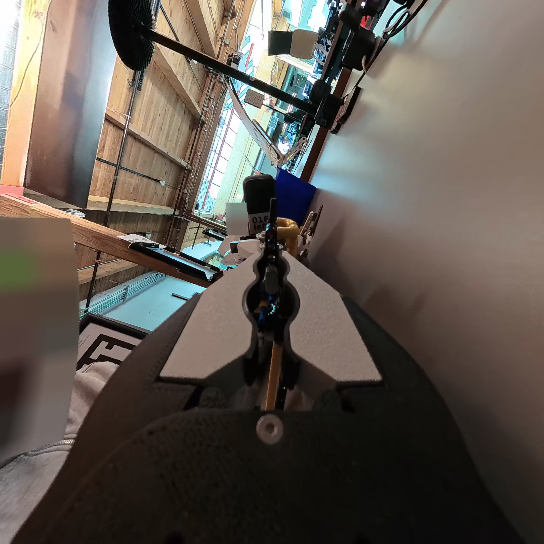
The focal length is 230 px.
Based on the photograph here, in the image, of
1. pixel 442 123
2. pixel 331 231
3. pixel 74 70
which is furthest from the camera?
pixel 74 70

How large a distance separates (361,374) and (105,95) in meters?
2.77

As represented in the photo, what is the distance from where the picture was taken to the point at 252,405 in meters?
0.32

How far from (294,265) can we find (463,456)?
0.276 ft

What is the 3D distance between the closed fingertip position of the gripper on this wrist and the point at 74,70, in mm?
2832

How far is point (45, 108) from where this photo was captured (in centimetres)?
188.7

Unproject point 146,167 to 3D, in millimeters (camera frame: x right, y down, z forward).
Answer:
(-2531, -2103, 4597)

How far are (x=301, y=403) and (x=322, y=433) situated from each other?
0.17 m

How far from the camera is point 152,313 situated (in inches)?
181.96

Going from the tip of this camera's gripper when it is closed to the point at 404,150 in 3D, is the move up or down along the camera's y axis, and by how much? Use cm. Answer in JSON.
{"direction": "up", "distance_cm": 8.2}

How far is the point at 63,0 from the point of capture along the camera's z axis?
1.73 meters

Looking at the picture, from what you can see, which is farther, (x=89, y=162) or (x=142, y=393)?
(x=89, y=162)

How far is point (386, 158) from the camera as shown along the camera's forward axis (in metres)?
0.21

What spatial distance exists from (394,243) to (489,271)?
0.07 meters

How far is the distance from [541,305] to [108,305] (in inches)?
198.99

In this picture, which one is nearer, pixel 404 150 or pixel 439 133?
pixel 439 133

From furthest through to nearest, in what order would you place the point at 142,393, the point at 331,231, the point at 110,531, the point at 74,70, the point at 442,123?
the point at 74,70
the point at 331,231
the point at 442,123
the point at 142,393
the point at 110,531

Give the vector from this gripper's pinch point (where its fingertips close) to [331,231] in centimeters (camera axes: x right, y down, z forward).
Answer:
(7.7, -3.8, 14.2)

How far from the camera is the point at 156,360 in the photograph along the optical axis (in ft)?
0.23

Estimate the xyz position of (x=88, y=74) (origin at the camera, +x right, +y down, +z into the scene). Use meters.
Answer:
(-1.494, -1.610, 1.862)

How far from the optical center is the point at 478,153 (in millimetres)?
109

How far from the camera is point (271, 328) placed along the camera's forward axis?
0.548 ft

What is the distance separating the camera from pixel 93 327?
72.7 centimetres

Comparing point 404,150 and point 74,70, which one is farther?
point 74,70

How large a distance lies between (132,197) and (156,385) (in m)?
5.44

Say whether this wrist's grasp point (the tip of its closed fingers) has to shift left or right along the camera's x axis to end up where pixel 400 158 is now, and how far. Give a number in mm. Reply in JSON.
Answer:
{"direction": "right", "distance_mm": 103}

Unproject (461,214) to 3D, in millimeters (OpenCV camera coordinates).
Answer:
(88, -26, 106)
